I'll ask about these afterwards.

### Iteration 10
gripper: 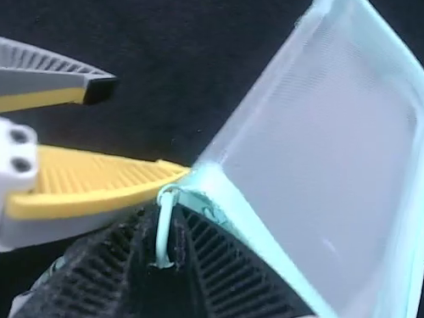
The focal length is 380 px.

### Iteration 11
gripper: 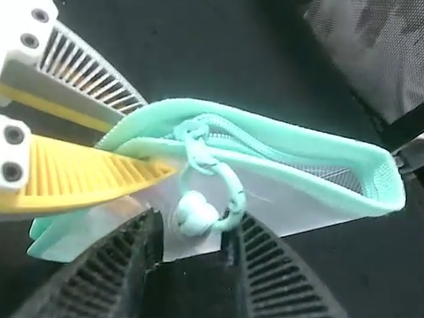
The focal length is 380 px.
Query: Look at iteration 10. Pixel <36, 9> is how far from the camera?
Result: About 24.6 cm.
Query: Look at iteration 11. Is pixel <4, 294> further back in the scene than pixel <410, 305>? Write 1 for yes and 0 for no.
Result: 0
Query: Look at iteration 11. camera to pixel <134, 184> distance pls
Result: About 15.2 cm.
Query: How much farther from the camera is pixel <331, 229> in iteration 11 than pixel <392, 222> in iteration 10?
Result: 16.6 cm.
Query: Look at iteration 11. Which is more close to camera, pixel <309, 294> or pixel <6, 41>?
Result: Pixel <309, 294>.
